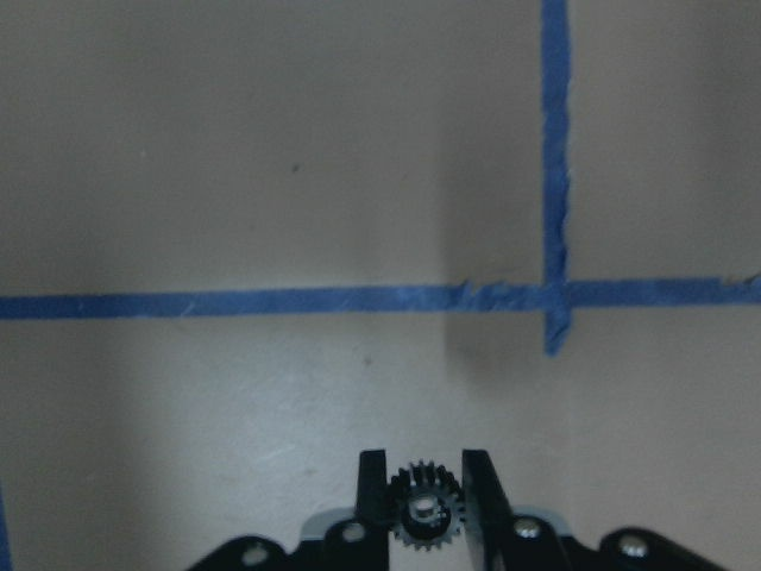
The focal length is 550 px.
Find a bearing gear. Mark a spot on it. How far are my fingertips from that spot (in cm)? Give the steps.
Where the fingertips would meet: at (423, 484), depth ≈ 16.0 cm
Bearing gear: at (426, 494), depth ≈ 15.4 cm
Forward = object depth - fingertip depth = 15.4 - 16.0 = -0.6 cm
Right of the fingertips ≈ 0.0 cm
Down from the fingertips ≈ 0.0 cm
Total distance = √(forward² + right² + down²) = √((-0.6)² + 0.0² + 0.0²) = 0.6 cm
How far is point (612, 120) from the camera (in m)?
0.189
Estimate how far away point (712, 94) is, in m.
0.184
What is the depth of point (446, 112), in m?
0.196
